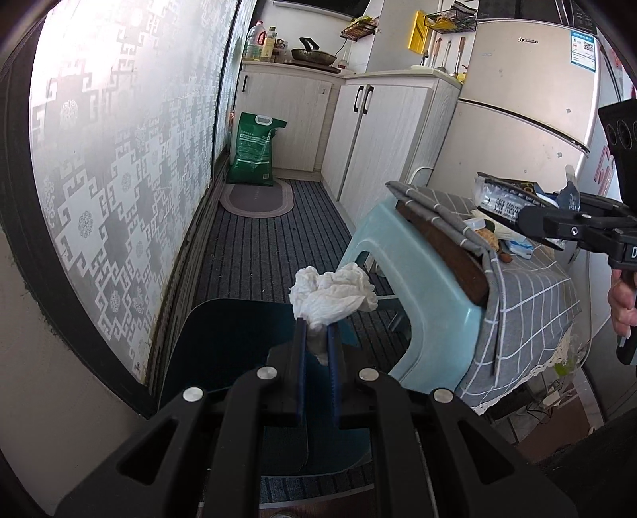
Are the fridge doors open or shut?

The fridge doors are shut.

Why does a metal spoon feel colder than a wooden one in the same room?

Metal conducts heat away from your hand faster than wood does.

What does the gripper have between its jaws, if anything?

It is holding a crumpled white tissue or cloth.

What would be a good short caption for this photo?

Gripper over a bin in a small kitchen

In this photo, does the crumpled white tissue at column 333, row 297 lie less than 7 inches from the point the shot was taken from? (yes/no)

Yes

